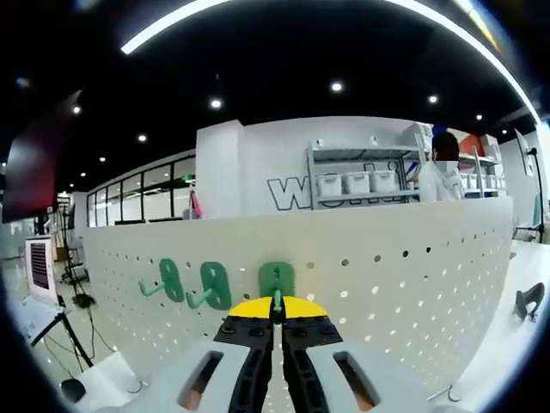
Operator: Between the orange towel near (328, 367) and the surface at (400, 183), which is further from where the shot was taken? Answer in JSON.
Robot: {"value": null}
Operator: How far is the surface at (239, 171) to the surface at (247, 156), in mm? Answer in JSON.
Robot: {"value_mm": 346}
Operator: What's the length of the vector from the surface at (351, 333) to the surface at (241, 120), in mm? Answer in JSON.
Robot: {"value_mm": 3012}
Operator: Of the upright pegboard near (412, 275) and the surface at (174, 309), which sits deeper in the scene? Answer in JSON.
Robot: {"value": "surface at (174, 309)"}
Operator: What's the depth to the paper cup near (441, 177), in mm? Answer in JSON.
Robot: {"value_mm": null}
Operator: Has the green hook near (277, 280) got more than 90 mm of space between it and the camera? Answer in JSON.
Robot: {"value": true}
